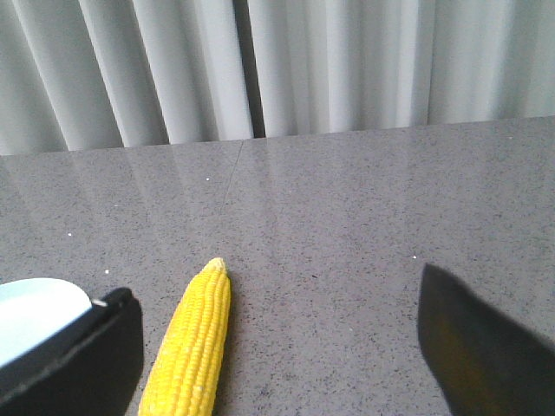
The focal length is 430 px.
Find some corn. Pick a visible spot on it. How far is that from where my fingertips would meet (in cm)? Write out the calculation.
Where the fingertips would meet: at (285, 315), depth ~ 11.7 cm
Corn: at (182, 383), depth ~ 29.8 cm
Forward = object depth - fingertip depth = 29.8 - 11.7 = 18.1 cm
Right of the fingertips ~ -6.7 cm
Down from the fingertips ~ 9.7 cm
Total distance = sqrt(forward**2 + right**2 + down**2) = sqrt(18.1**2 + (-6.7)**2 + 9.7**2) = 21.6 cm
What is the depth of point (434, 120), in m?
0.75
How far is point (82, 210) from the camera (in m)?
0.61
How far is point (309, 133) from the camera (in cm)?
77.0
